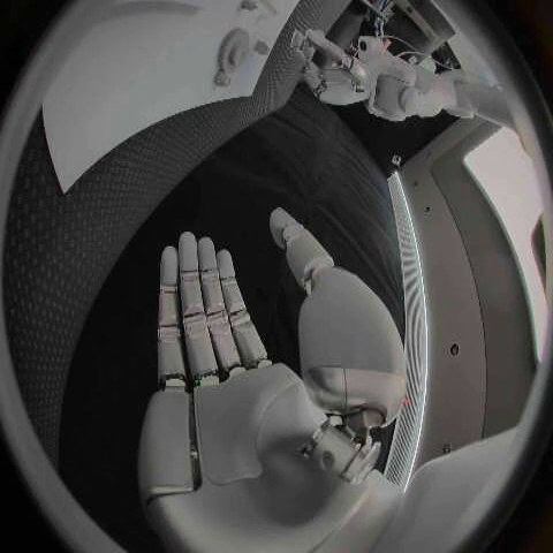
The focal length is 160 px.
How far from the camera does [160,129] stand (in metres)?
0.135

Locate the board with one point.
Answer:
[138,81]

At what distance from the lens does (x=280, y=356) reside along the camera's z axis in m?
0.563

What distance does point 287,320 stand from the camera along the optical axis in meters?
0.623

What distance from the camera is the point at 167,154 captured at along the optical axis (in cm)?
17.8

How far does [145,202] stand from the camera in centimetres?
18.8

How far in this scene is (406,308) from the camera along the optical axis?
1284 mm

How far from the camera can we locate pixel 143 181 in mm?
160

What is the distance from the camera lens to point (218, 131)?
27.5 centimetres
